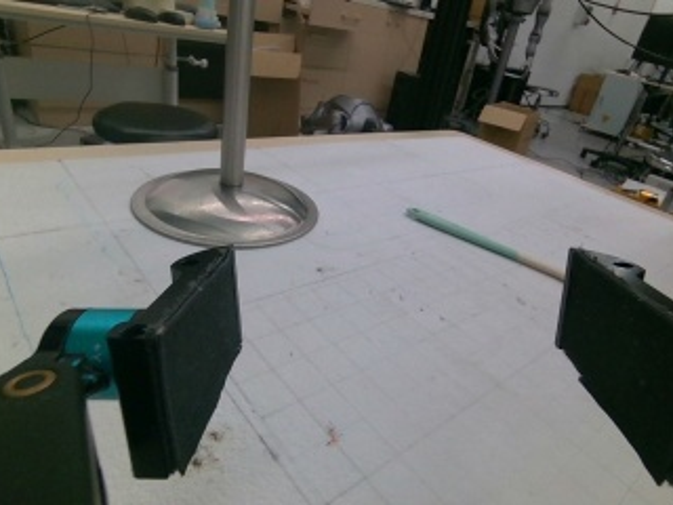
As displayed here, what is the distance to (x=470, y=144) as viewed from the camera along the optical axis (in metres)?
0.726

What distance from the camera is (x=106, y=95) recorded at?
6.191ft

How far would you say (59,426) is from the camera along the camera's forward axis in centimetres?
5.4

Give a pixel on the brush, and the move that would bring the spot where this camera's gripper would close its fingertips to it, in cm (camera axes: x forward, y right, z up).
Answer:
(482, 245), offset (28.2, 11.4, 1.4)

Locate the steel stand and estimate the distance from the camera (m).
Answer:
(223, 207), 0.364 m

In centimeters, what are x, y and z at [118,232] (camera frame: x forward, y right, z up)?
(32.4, -15.1, 1.4)

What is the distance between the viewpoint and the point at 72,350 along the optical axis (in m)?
0.075

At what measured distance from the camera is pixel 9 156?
40.7 centimetres

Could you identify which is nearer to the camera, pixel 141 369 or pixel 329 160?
pixel 141 369

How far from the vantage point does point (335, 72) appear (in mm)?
3068

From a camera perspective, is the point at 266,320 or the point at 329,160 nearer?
the point at 266,320

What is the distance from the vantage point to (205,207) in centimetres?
36.1

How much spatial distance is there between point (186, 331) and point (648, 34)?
13.609ft

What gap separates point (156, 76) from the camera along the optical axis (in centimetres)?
192.5

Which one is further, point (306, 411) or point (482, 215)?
point (482, 215)

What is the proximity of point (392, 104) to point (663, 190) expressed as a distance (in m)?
1.852

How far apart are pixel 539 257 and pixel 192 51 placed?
2368 millimetres

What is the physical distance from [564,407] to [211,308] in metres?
0.222

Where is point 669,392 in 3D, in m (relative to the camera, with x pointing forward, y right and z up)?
(0.068, 0.052, -0.022)
